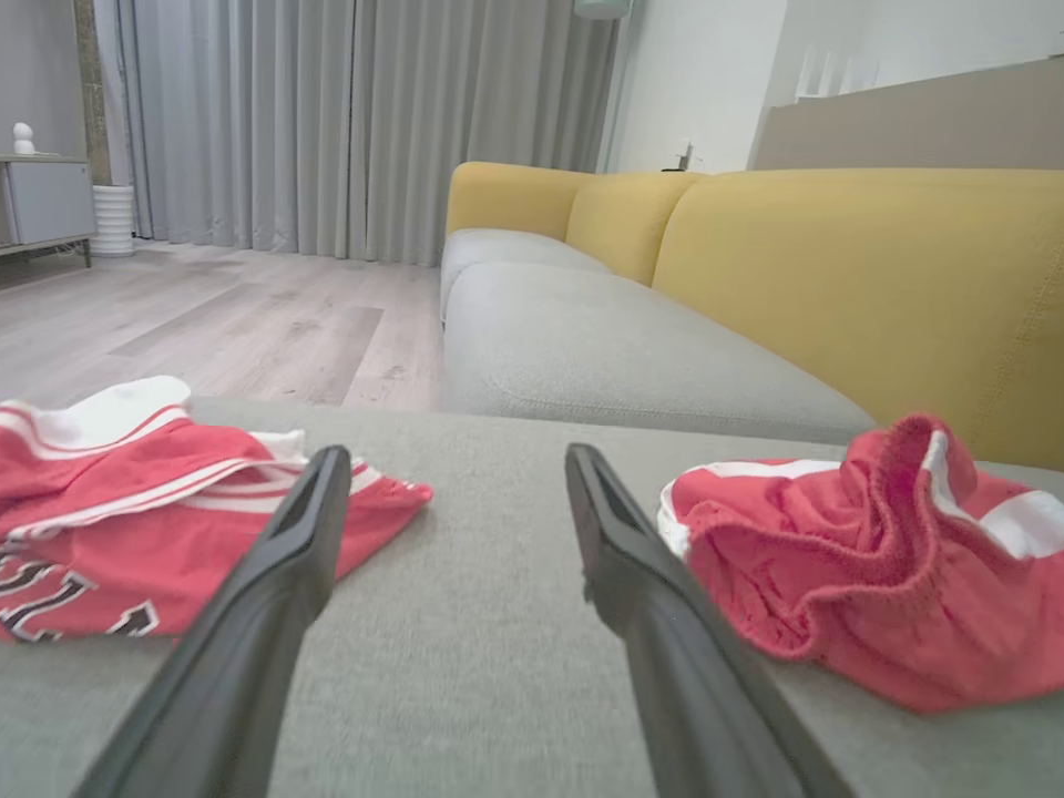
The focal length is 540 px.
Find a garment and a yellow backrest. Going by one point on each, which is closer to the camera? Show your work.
Garment: pixel (892, 566), depth ≈ 22.7 cm
Yellow backrest: pixel (951, 286), depth ≈ 68.5 cm
Compare the depths: 22.7 < 68.5
Closer: garment
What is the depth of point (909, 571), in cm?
22.4
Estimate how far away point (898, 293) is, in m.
0.766
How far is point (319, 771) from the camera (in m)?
0.189
